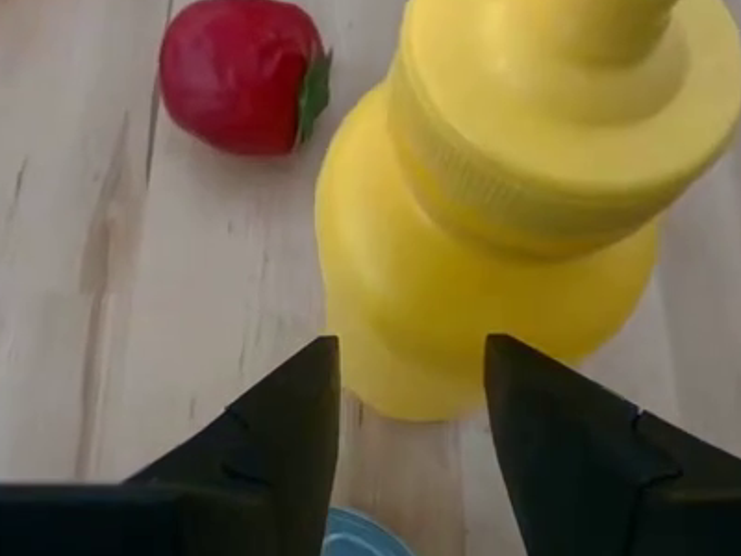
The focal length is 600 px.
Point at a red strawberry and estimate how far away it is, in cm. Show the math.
Pixel: (243, 58)
Edges: (160, 71), (327, 79)
Apparent span = sqrt((327 - 160)^2 + (79 - 71)^2) = 167 px
Real span: about 6.4 cm
Distance from the camera = focal length * real span / apparent span = 600 * 6.4 / 167 = 23.0 cm
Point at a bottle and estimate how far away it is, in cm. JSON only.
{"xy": [545, 119], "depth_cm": 7.3}
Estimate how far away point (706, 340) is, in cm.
24.9
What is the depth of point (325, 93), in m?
0.255
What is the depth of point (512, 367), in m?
0.092
